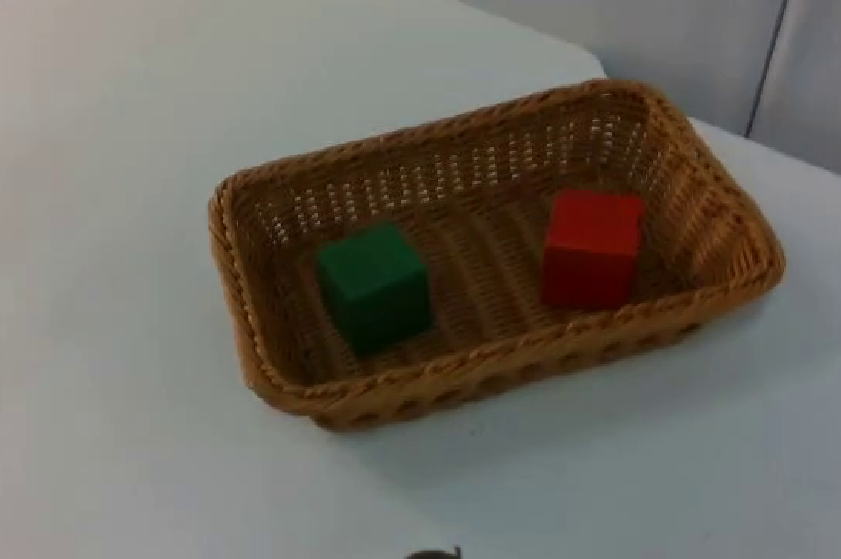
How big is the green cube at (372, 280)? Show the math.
True size ≈ 6.7 cm
Edge pixels: (354, 234), (398, 342)
Apparent size = √((398 − 354)² + (342 − 234)²) = 117 px
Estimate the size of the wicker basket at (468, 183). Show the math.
True size ≈ 29.0 cm
Edge pixels: (235, 317), (738, 188)
Apparent size = √((738 − 235)² + (317 − 188)²) = 519 px
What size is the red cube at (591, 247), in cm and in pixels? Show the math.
True size ≈ 6.6 cm
Edge pixels: (583, 307), (600, 193)
Apparent size = √((600 − 583)² + (307 − 193)²) = 115 px
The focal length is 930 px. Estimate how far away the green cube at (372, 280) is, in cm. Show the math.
Depth = focal length × true size / apparent size = 930 × 6.7 / 117 = 53.3 cm
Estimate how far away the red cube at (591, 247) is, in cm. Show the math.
Depth = focal length × true size / apparent size = 930 × 6.6 / 115 = 53.4 cm
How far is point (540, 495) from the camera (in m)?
0.492
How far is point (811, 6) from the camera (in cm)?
59.0
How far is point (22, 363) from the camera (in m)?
0.582
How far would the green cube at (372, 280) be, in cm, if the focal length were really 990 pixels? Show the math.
Depth = focal length × true size / apparent size = 990 × 6.7 / 117 = 56.7 cm
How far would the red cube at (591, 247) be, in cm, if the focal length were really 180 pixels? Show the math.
Depth = focal length × true size / apparent size = 180 × 6.6 / 115 = 10.3 cm
